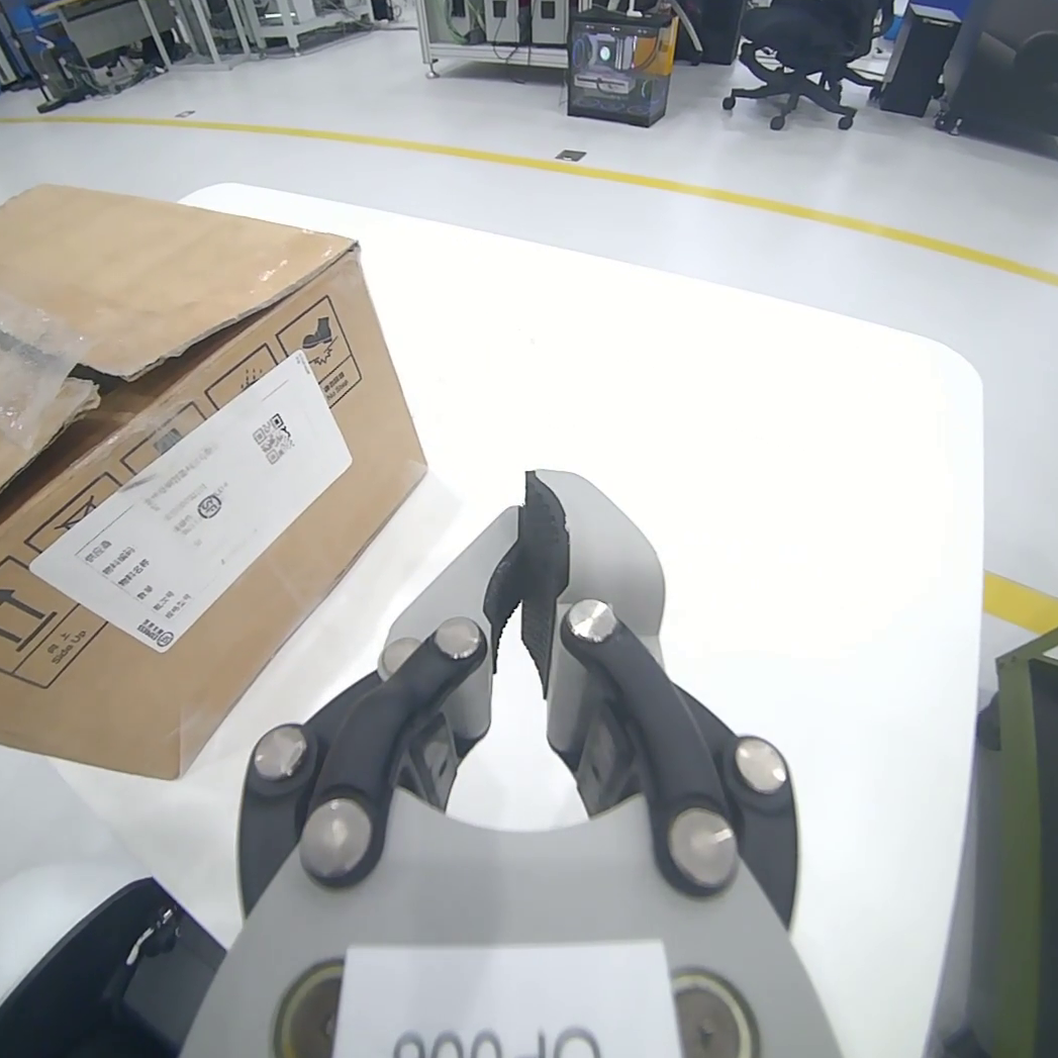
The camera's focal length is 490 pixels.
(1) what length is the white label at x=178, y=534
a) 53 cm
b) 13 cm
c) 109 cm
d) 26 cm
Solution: b
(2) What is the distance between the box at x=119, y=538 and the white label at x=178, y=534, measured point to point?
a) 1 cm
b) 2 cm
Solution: b
